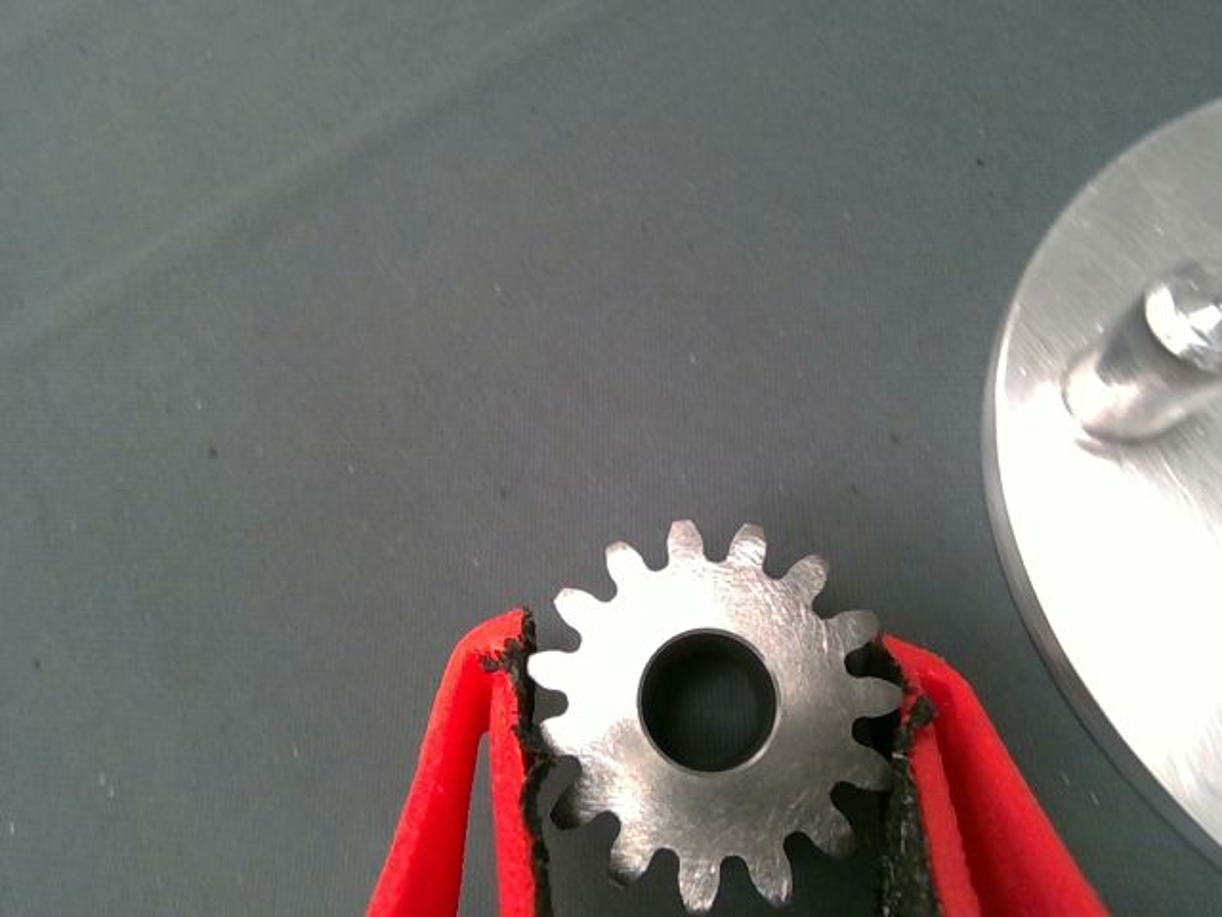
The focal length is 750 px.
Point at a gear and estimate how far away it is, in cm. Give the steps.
Location: (739, 810)
Edges: (687, 522), (746, 867)
Size in the image = sqrt((746 - 687)^2 + (867 - 522)^2) = 350 px
True size ≈ 3.7 cm
Distance = focal length * true size / size in the image = 750 * 3.7 / 350 = 7.9 cm
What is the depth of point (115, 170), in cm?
14.9
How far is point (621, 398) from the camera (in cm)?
12.1
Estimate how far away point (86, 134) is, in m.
0.15
